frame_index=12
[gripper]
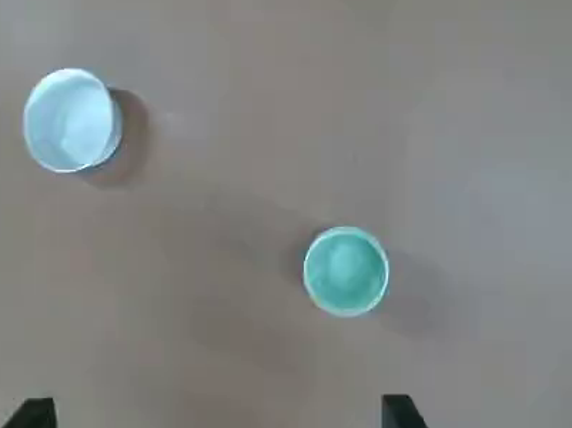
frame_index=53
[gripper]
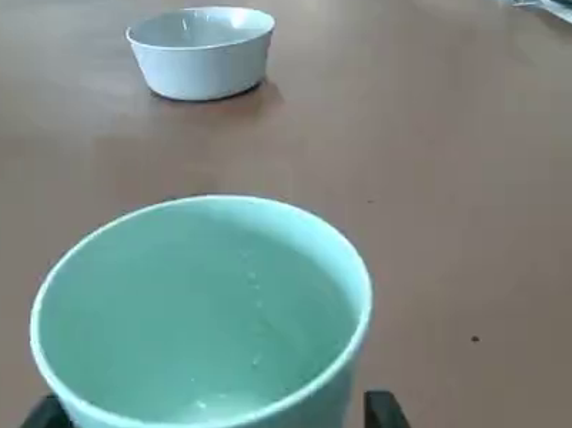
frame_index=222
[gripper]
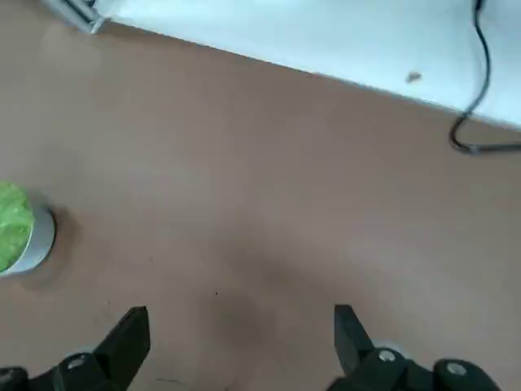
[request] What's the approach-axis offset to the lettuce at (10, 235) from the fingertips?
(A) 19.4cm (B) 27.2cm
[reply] (B)
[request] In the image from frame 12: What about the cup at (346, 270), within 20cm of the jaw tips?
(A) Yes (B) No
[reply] (B)
